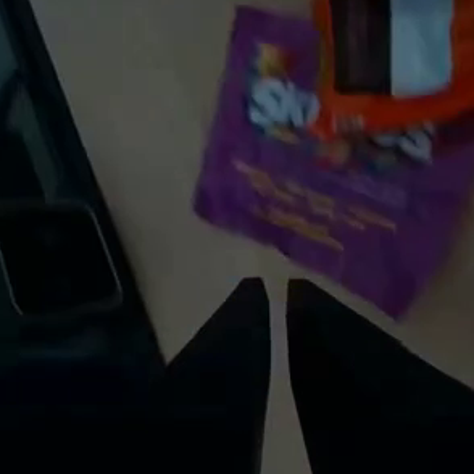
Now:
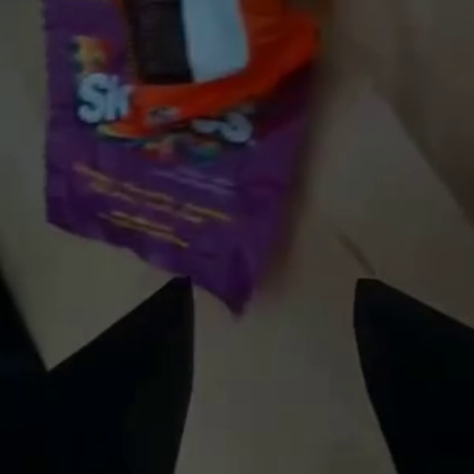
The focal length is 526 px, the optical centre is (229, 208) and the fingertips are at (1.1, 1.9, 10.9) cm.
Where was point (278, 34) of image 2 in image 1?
out of view
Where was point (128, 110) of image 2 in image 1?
[304, 117]
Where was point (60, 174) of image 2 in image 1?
[216, 169]
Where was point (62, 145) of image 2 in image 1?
[224, 143]
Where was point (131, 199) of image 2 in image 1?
[290, 198]
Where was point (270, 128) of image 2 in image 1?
[449, 146]
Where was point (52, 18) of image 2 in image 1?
[241, 26]
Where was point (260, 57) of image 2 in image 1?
[461, 80]
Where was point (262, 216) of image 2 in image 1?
[431, 227]
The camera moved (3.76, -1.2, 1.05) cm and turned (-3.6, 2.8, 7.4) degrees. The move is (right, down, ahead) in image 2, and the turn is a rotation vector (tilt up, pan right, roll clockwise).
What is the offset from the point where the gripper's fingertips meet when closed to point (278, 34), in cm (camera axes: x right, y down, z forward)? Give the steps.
Match in image 1: out of view, so can't triangulate
Depth ≈ 11.1 cm
Right of the camera = (x − centre x) × depth / focal length = (278 − 229) × 11.1 / 526 = 1.0 cm
Down from the camera = (y − centre y) × depth / focal length = (34 − 208) × 11.1 / 526 = -3.7 cm
Offset = (right, down, depth) − fingertips = (1.0, -3.7, 11.1) − (1.1, 1.9, 10.9) = (-0.1, -5.6, 0.2) cm
Would closing now pinch that exact spot? no
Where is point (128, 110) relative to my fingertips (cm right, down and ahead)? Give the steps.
Match in image 1: (304, 117)
Lens distortion: small
Corrected for the turn = (304, 117) rotated by (3.6, -2.8, -7.4) degrees = (264, 76)
Parallax in x = 264 − 128 = 136 px
Pixels from centre = 264 − 229 = 35 px
Depth = (focal length × move right − pixels from centre × move ahead) / parallax = (526 × 3.76 − 35 × 1.05) / 136 = (1977.76 − 36.75) / 136 = 1941.01 / 136 = 14.3 cm
Right of the camera = (x − centre x) × depth / focal length = (128 − 229) × 14.3 / 526 = -2.7 cm
Down from the camera = (y − centre y) × depth / focal length = (110 − 208) × 14.3 / 526 = -2.7 cm
Offset = (right, down, depth) − fingertips = (-2.7, -2.7, 14.3) − (1.1, 1.9, 10.9) = (-3.8, -4.6, 3.4) cm
Would closing now pinch that exact spot? no
